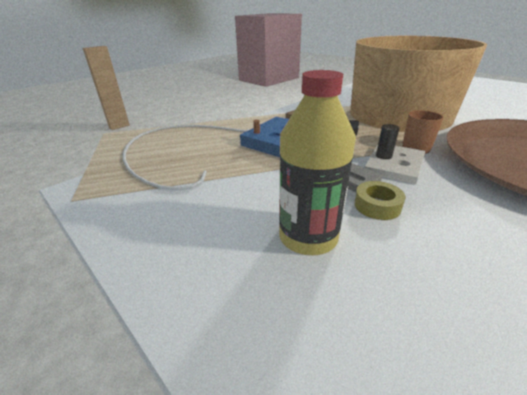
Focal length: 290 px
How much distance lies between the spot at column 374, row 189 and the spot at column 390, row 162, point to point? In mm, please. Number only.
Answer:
82
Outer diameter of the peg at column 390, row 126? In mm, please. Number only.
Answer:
23
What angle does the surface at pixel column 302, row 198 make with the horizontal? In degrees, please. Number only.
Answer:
90
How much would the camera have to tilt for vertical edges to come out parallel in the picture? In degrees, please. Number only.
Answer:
34
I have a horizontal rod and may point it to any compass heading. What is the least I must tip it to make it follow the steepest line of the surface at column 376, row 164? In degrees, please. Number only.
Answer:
1
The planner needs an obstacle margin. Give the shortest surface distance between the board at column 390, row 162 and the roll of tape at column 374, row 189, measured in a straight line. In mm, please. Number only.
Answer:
44
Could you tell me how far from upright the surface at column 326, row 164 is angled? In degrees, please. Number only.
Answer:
0
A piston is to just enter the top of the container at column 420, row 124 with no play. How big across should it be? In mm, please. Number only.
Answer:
44
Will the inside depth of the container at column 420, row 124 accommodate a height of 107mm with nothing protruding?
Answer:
no
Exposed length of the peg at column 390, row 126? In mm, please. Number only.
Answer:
44
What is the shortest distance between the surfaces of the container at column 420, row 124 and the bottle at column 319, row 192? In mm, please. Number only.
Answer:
222
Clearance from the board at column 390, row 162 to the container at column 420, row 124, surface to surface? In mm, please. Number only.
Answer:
7
